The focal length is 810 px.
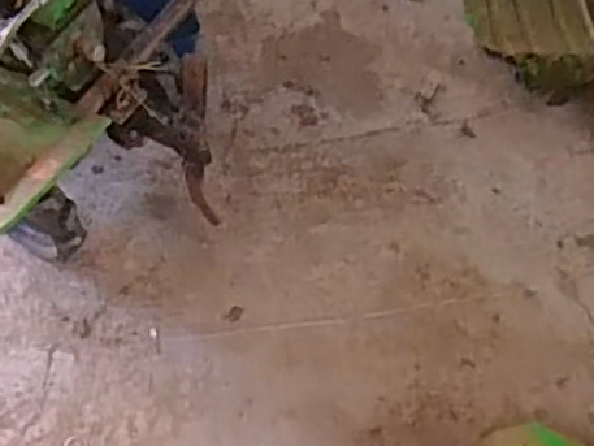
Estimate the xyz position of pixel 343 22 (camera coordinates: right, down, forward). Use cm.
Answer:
(11.3, -49.5, 203.2)

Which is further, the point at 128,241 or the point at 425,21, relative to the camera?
the point at 425,21

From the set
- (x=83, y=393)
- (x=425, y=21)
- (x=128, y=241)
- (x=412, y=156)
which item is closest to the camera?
(x=83, y=393)

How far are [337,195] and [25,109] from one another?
2.356ft

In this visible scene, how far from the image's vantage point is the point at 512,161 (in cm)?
185.0

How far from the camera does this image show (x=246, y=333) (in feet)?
5.134

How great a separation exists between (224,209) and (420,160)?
1.443ft

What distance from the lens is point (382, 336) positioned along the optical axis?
1601 millimetres

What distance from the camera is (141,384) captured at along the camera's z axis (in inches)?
58.07

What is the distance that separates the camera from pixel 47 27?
47.43 inches

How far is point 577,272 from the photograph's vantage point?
173.2 cm

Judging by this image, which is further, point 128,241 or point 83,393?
point 128,241

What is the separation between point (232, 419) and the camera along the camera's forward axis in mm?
1473

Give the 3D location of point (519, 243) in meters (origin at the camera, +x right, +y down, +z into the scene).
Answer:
(0.469, 0.045, 1.763)

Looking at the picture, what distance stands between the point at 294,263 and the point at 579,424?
2.026ft

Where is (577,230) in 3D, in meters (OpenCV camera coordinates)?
(0.600, 0.018, 1.798)

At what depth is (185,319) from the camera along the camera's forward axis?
155.6 centimetres

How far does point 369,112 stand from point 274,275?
48.8 centimetres

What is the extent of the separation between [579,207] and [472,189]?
0.239 metres

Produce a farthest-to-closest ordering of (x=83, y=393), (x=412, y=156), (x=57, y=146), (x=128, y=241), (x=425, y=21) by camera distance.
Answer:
(x=425, y=21) → (x=412, y=156) → (x=128, y=241) → (x=83, y=393) → (x=57, y=146)

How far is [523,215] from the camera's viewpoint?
1793 millimetres

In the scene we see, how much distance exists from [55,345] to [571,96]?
1.268 m

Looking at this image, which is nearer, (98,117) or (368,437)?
(98,117)
